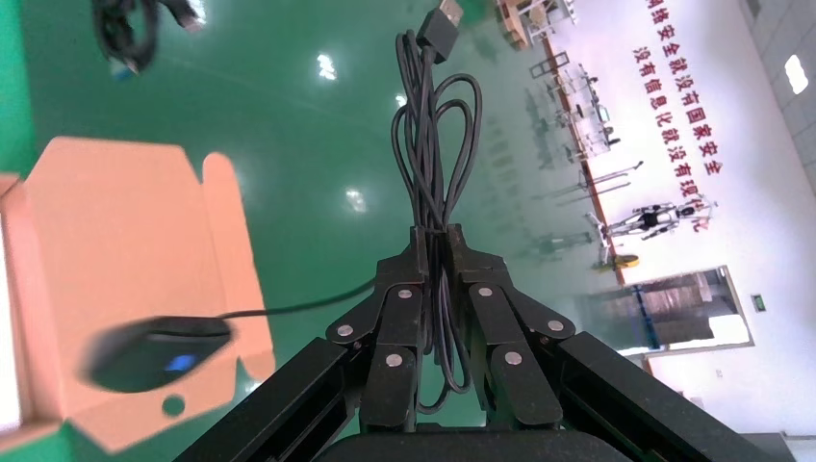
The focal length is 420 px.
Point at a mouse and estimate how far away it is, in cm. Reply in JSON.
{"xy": [151, 350], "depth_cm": 43.6}
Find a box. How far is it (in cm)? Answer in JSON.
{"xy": [128, 250], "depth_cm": 44.3}
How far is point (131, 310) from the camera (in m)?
0.43
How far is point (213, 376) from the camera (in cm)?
48.0
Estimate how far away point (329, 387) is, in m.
0.09
